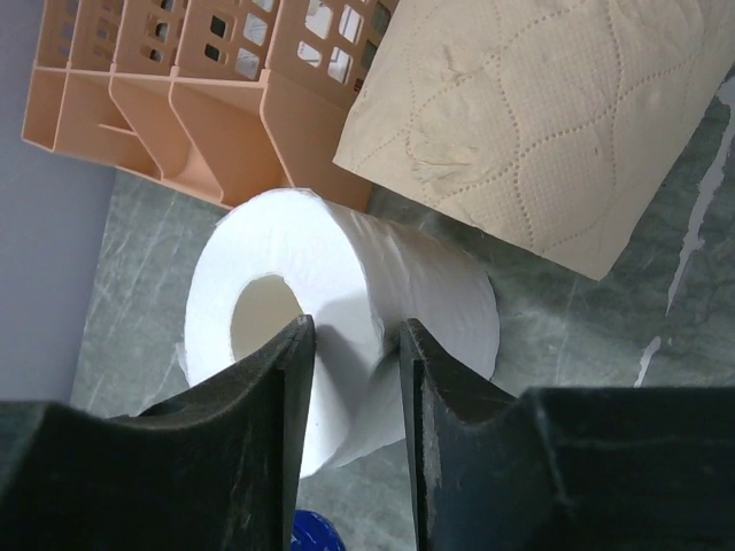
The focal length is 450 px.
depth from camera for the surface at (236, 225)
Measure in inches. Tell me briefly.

The depth of the surface at (236, 225) is 7.0 inches.

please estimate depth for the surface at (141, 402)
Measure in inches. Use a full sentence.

From where the picture was taken, the surface at (141, 402) is about 16.2 inches away.

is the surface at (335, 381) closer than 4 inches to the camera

No.

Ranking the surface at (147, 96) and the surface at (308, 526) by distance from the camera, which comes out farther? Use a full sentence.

From the camera's viewpoint, the farther of the surface at (147, 96) and the surface at (308, 526) is the surface at (147, 96).

